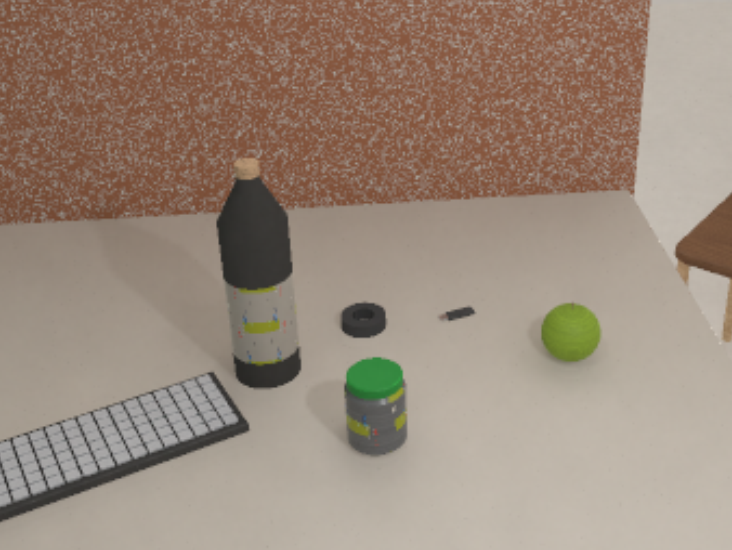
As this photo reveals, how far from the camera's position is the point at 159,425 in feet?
4.342

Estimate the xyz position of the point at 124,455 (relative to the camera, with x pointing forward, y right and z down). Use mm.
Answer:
(1279, -283, 213)

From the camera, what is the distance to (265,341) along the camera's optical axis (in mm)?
1363

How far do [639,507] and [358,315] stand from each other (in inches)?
20.83

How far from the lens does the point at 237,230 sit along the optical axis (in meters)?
1.285

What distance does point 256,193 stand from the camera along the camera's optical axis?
4.209 feet

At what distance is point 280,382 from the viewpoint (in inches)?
55.22

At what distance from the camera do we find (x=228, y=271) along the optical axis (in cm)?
132.5

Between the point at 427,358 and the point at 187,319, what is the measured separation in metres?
0.370

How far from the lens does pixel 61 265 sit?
1716 millimetres

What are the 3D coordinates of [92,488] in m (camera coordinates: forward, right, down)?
(1.256, -0.314, 0.246)

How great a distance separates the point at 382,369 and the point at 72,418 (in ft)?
1.315

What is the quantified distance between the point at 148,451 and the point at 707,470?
67.3cm

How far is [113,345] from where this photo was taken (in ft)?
4.959

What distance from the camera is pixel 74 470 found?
126.1 cm

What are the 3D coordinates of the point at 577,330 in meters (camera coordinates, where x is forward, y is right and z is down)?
(1.366, 0.285, 0.075)
